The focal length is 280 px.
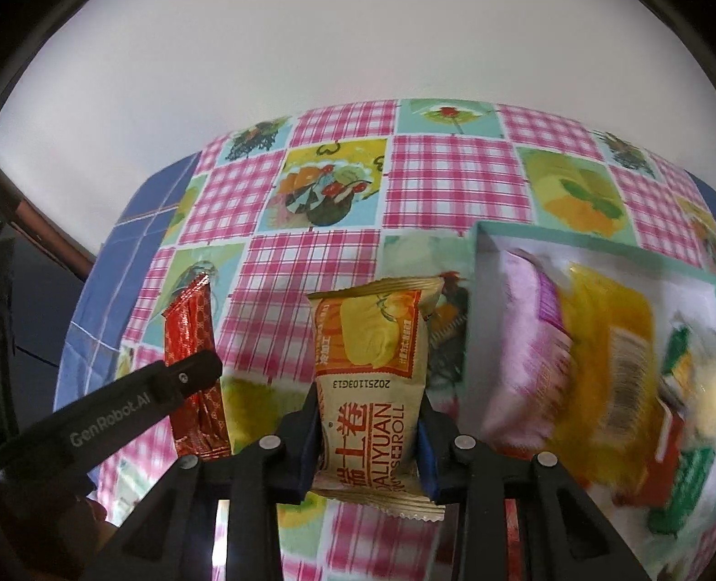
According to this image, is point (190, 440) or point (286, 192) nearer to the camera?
point (190, 440)

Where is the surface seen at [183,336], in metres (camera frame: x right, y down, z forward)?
(-0.102, 0.024, 0.139)

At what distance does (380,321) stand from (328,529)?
0.446 feet

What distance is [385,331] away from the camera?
0.10 m

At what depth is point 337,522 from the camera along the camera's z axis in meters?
0.12

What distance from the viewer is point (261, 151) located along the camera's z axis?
1.000ft

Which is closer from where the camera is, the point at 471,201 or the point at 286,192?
the point at 471,201

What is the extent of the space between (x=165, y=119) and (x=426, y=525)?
0.64 meters

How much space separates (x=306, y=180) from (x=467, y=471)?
270 millimetres

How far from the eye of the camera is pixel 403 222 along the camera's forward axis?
213 mm

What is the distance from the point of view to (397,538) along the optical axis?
0.371ft

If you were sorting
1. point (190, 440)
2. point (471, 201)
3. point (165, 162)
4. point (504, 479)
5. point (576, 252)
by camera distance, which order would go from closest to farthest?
point (504, 479) < point (190, 440) < point (576, 252) < point (471, 201) < point (165, 162)

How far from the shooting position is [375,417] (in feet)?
0.29

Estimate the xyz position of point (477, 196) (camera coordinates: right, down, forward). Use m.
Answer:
(0.097, -0.079, 0.206)

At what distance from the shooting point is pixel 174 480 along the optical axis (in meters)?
0.05

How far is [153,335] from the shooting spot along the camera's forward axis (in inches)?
9.06

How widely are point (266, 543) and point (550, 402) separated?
0.410ft

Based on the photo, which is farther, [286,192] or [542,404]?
[286,192]

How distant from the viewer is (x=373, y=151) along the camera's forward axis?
0.26 m

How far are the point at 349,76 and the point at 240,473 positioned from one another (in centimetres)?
38.5

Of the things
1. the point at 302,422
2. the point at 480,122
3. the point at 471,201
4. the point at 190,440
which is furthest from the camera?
the point at 480,122

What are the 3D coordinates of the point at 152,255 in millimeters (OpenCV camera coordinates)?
(-275, -54, 300)

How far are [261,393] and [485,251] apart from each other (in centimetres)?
17.9
